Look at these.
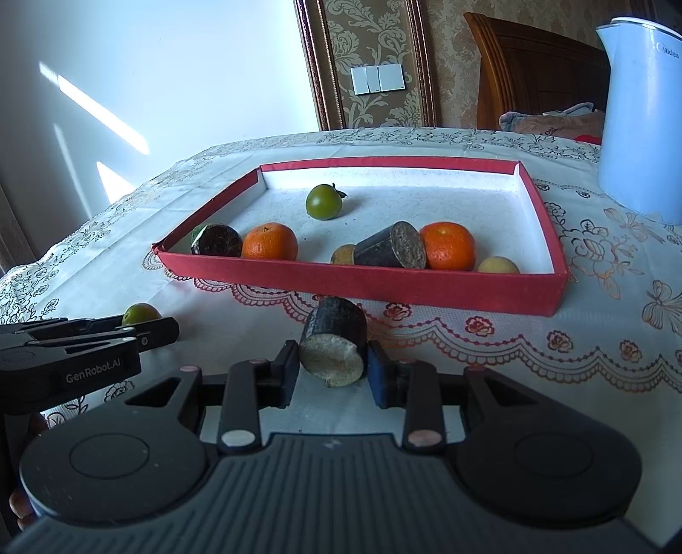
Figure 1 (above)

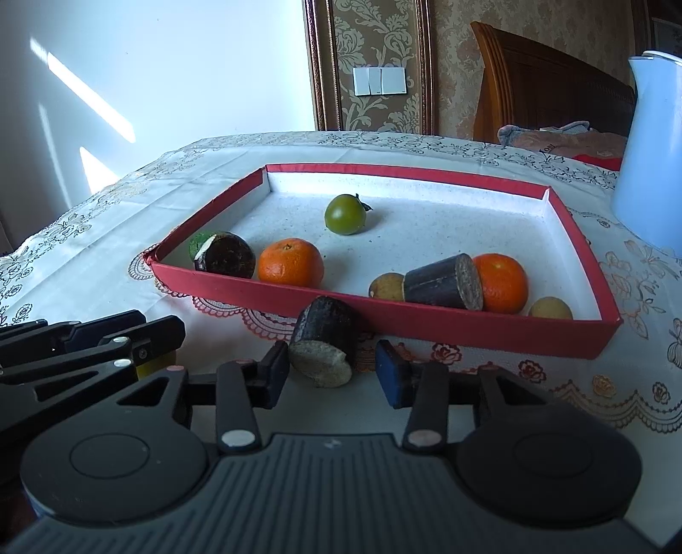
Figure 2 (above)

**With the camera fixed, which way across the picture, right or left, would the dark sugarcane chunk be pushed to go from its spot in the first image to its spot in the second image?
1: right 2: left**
1

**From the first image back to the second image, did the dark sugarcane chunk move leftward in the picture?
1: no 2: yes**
1

